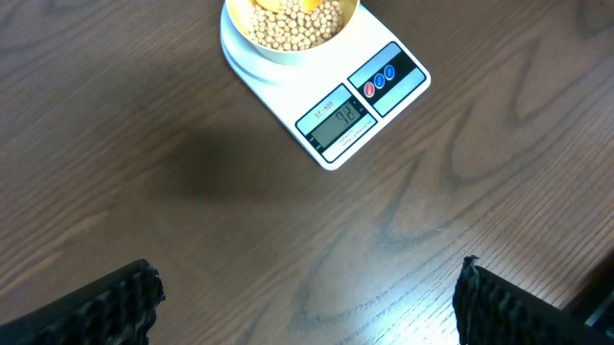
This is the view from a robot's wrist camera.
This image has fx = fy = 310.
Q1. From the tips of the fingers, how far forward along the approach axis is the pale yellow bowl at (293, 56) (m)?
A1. Roughly 0.236 metres.

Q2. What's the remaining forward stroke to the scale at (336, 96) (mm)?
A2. Around 252 millimetres to go.

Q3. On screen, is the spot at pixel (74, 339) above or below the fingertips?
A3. The spot at pixel (74, 339) appears below the fingertips in the photo.

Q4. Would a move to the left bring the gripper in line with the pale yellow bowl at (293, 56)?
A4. Yes.

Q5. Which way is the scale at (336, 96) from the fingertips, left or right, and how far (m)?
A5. For the scale at (336, 96): 0.028 metres right.

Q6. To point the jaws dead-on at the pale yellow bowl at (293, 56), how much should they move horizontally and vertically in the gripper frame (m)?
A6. Go 0.015 metres left and 0.043 metres up.

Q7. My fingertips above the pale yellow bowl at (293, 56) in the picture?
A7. No.

